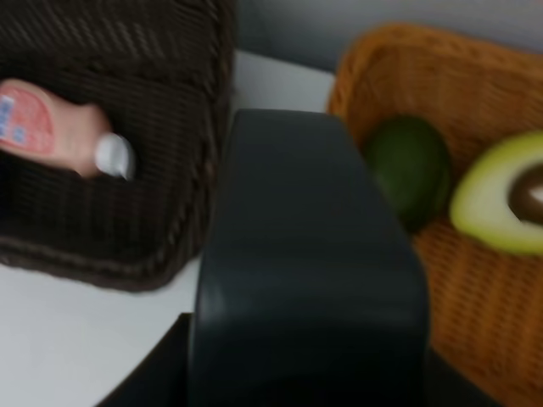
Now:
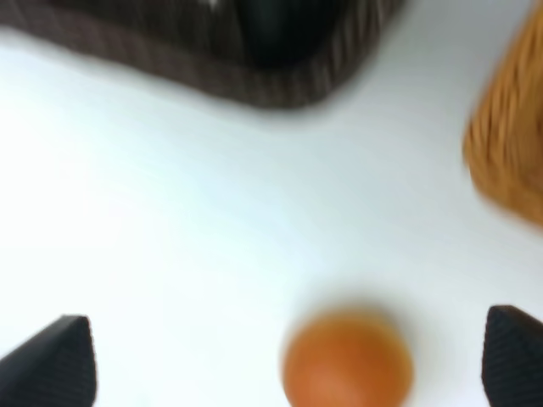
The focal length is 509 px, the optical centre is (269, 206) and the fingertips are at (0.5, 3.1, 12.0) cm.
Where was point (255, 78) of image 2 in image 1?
[125, 269]
